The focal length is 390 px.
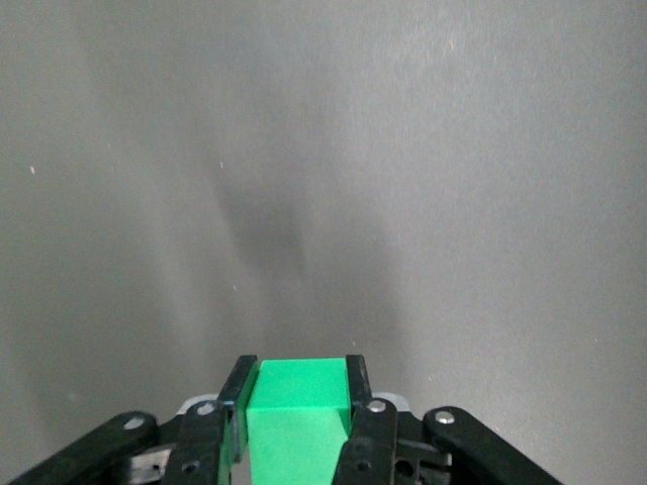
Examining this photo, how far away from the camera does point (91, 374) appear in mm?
263

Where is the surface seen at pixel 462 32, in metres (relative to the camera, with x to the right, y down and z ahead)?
(0.071, -0.113, 0.204)

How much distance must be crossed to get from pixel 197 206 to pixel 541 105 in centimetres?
20.0

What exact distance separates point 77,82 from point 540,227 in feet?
0.92

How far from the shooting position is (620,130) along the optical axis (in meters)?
0.20

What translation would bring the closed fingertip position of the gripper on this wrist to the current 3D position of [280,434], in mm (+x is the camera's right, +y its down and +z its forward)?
(-5, -1, -38)

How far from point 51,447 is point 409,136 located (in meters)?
0.32

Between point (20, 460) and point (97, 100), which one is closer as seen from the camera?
point (97, 100)

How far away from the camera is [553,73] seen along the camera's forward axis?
7.97 inches

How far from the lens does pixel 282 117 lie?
8.74 inches

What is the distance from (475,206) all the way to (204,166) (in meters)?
0.16

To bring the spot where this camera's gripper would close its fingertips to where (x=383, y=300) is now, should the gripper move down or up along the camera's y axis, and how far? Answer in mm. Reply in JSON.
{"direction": "up", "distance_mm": 30}

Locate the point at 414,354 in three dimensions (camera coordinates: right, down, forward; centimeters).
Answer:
(5.3, 6.5, 23.7)

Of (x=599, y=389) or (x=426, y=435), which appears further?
(x=599, y=389)

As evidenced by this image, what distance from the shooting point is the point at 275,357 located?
0.25 meters

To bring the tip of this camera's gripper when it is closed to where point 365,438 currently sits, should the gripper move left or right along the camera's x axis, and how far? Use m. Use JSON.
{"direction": "right", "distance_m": 0.020}

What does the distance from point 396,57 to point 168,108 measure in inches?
5.24

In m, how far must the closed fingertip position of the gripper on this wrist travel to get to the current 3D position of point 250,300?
0.09

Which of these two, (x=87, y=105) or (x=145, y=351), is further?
(x=145, y=351)

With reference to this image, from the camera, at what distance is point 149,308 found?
0.25m

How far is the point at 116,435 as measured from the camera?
0.340ft

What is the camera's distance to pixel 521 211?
0.22 m

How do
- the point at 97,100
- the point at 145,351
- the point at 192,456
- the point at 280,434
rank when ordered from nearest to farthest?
the point at 192,456
the point at 280,434
the point at 97,100
the point at 145,351

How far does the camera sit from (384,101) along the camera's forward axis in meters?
0.21

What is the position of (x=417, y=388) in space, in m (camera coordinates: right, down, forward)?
(0.056, 0.087, 0.241)

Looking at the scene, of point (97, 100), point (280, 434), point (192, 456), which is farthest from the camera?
point (97, 100)
